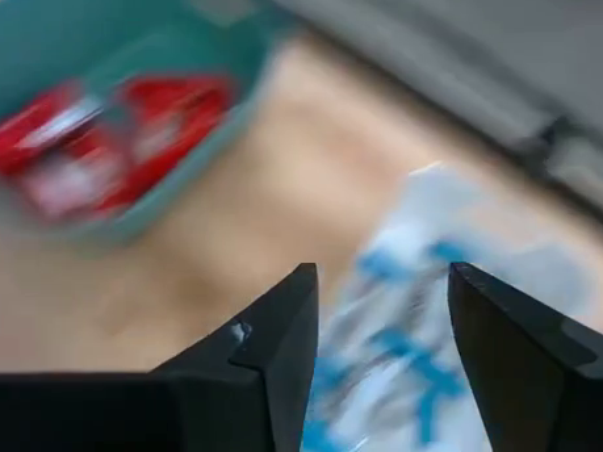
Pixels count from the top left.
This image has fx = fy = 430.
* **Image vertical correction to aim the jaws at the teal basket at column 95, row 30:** Up.
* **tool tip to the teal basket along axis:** 0.246 m.
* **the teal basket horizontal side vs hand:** Left.
